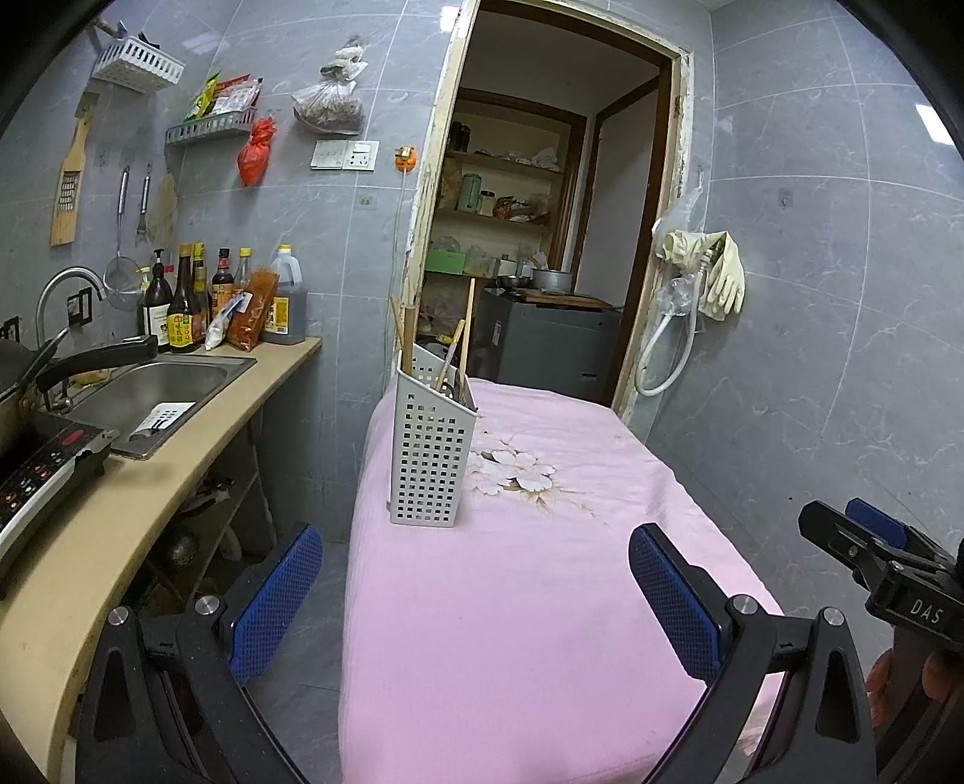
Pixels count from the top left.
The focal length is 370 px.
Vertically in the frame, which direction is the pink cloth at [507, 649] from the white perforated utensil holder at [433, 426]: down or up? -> down
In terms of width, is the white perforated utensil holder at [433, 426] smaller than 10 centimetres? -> yes
